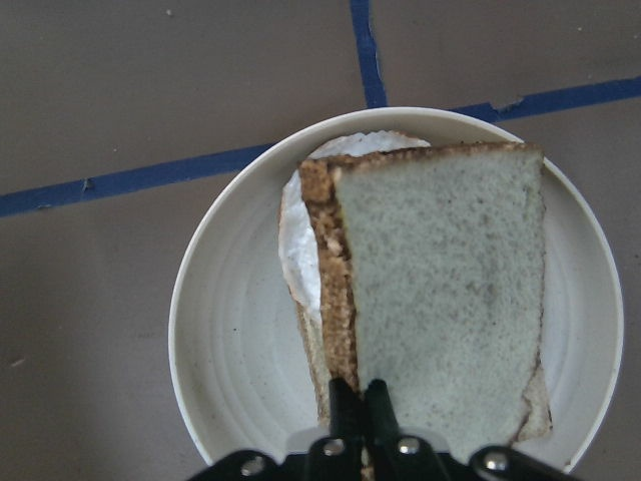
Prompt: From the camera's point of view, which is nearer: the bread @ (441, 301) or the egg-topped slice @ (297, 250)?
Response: bread

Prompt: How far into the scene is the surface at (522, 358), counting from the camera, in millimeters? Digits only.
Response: 188

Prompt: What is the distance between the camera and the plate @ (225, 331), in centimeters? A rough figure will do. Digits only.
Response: 21

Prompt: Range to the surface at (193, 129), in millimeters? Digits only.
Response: 215

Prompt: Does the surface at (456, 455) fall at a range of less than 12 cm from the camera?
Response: nope

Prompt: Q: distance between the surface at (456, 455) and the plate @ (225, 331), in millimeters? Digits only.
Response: 110

